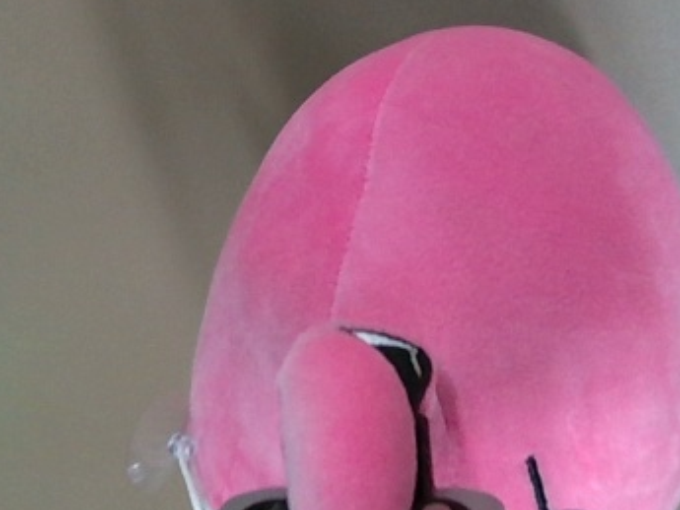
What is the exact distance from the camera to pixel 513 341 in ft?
0.550

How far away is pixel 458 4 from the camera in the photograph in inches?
13.90

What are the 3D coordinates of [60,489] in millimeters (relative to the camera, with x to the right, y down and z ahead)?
(-176, 148, 522)

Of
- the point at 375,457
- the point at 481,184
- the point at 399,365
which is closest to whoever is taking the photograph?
the point at 375,457

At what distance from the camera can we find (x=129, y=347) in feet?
1.556

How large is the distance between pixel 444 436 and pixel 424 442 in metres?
0.016

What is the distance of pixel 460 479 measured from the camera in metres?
0.157

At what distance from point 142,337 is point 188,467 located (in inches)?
11.23

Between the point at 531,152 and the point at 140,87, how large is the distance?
29.4 centimetres

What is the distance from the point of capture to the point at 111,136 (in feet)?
1.452

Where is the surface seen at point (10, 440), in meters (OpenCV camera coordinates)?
(-0.210, 0.117, 0.527)

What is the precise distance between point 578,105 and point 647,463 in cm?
9.4

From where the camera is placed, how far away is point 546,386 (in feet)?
0.558

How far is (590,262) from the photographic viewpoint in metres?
0.181

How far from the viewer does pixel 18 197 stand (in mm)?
477

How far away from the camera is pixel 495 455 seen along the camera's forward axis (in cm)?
16.2

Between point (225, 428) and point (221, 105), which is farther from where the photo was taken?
point (221, 105)

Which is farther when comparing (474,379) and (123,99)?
(123,99)

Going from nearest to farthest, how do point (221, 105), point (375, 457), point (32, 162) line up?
point (375, 457) < point (221, 105) < point (32, 162)

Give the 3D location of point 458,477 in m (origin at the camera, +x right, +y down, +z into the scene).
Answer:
(0.024, 0.045, 0.156)

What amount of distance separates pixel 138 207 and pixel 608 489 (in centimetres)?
33.1

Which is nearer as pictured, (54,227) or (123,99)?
(123,99)

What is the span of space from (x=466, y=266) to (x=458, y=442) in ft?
0.123
